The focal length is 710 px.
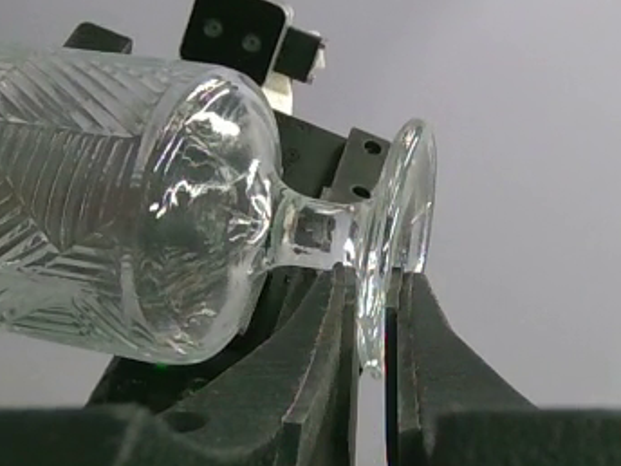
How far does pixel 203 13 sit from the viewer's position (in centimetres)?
32.8

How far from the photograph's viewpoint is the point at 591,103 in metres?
0.684

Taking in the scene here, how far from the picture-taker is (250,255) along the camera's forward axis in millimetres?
152

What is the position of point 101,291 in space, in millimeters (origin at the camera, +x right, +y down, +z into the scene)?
(-40, 11, 144)

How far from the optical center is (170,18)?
30.07 inches

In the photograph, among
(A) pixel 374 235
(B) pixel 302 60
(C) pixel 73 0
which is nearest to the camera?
(A) pixel 374 235

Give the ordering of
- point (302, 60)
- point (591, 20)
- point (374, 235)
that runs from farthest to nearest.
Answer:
point (591, 20) → point (302, 60) → point (374, 235)

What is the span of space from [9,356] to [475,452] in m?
0.854

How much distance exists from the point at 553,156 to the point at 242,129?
60.7 centimetres

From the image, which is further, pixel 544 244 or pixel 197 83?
pixel 544 244

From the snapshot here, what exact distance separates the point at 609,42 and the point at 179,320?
0.657 meters

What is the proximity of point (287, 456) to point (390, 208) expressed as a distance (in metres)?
0.088

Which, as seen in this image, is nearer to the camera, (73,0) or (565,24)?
(565,24)

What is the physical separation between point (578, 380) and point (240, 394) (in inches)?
27.38

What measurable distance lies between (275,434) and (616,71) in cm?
70.6

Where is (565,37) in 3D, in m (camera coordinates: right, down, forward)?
(0.259, -0.199, 0.685)

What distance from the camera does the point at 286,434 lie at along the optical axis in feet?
0.230

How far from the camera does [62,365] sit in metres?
0.807

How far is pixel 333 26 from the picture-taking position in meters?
0.730

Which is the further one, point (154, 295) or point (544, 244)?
point (544, 244)

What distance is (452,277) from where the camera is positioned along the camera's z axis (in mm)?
723

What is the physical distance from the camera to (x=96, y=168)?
141mm

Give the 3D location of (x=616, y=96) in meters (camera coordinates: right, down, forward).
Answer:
(0.310, -0.138, 0.678)
